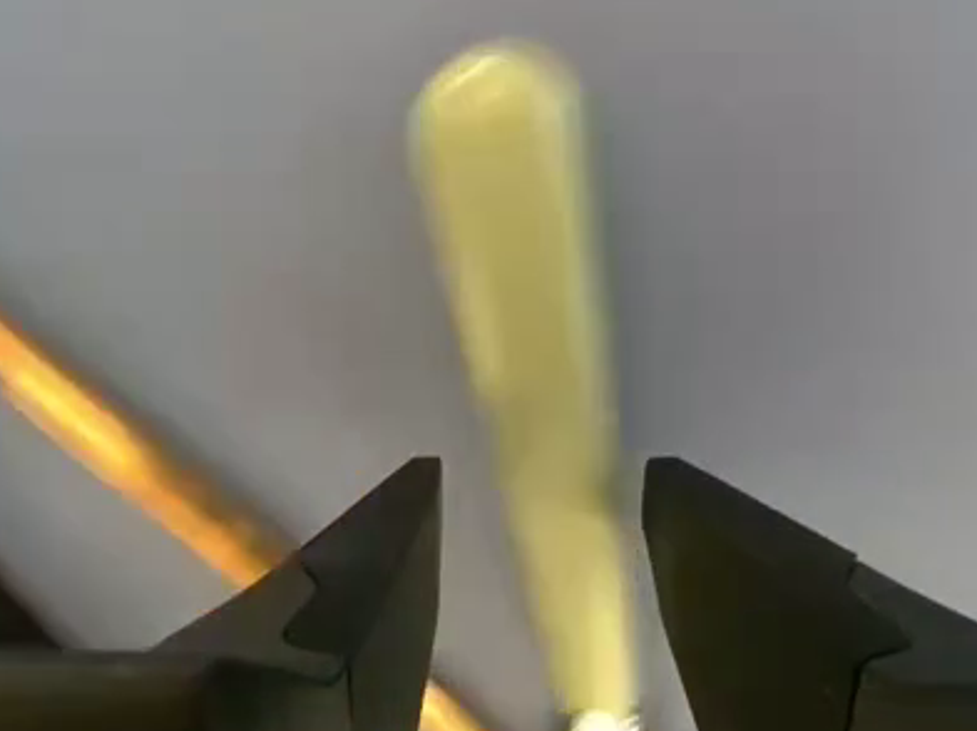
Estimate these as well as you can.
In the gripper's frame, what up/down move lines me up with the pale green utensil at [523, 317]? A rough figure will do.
0.02 metres up.
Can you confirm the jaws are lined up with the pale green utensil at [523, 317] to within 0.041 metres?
yes
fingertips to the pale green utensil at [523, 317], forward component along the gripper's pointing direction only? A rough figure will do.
About 0.01 metres.
